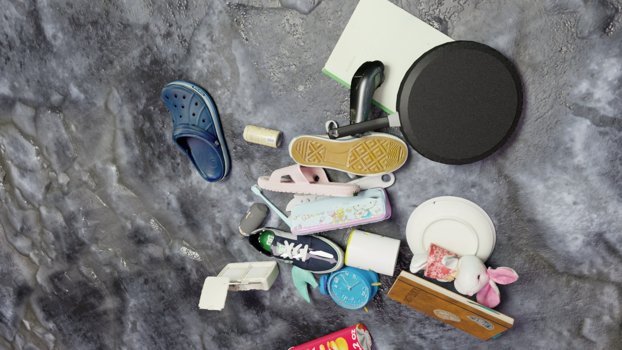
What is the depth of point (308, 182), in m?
0.92
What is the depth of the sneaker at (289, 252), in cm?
101.8
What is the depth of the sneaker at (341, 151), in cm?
92.0
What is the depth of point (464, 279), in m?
0.85
